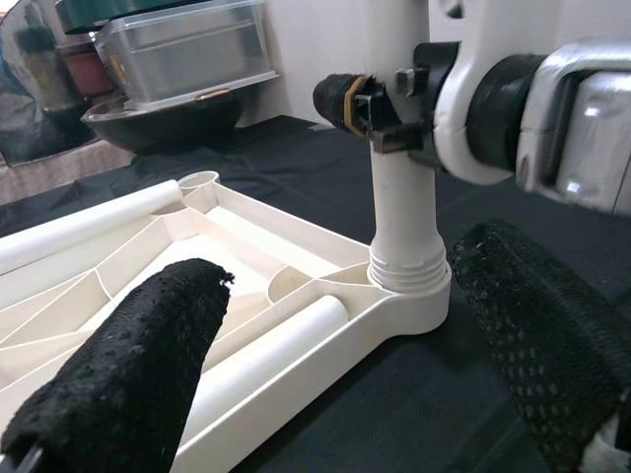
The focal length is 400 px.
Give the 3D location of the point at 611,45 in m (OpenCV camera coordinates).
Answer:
(0.081, -0.052, 0.109)

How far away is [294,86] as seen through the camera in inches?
30.19

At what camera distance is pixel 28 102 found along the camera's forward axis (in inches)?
35.41

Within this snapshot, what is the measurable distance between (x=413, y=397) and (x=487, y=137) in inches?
5.52

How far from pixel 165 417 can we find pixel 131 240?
35.1 centimetres

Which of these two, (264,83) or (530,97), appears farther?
(264,83)

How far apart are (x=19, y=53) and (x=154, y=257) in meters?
0.805

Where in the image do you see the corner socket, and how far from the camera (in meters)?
[406,293], 0.239 meters

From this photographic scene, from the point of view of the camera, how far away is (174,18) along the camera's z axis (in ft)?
2.190

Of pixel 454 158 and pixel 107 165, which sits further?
pixel 107 165

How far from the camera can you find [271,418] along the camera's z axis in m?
0.205

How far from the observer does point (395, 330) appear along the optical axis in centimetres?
24.8

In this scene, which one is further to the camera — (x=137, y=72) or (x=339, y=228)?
(x=137, y=72)

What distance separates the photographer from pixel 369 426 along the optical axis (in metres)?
0.204

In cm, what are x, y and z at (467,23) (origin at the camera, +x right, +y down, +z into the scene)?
(5.5, -7.7, 14.4)

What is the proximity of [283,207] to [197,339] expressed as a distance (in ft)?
1.217

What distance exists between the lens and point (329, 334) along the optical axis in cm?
23.6

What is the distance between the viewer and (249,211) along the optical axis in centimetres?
42.1
